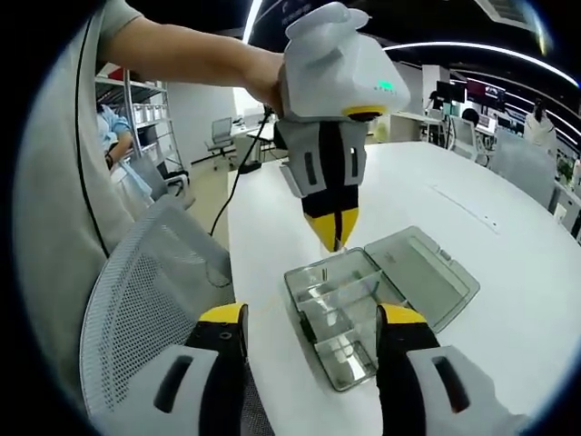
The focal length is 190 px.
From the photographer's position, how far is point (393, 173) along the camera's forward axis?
58.8 cm

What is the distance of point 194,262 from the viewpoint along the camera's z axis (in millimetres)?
270

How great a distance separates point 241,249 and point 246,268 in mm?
55

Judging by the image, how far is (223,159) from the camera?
387.3 cm

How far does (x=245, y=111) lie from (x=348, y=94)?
280.4 cm

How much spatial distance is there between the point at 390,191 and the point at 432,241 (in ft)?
0.844

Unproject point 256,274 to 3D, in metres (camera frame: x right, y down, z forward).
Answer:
(-0.080, 0.090, 0.302)

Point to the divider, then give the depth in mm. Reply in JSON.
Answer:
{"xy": [346, 291], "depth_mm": 217}

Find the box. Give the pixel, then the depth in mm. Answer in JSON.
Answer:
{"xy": [340, 318], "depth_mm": 226}

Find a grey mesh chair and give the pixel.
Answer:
(154, 300)

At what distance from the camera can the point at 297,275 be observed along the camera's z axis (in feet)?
0.808

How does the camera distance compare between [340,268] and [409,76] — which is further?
[409,76]

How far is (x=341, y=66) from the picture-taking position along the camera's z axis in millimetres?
71

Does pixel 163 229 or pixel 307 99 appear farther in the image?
pixel 163 229

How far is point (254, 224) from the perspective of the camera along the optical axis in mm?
418

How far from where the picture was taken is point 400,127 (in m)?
3.376

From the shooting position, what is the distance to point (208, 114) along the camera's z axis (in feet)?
11.163

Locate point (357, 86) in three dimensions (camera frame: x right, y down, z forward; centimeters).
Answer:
(2.5, -6.5, 7.3)

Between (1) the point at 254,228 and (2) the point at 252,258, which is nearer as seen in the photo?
(2) the point at 252,258

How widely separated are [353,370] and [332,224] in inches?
6.72
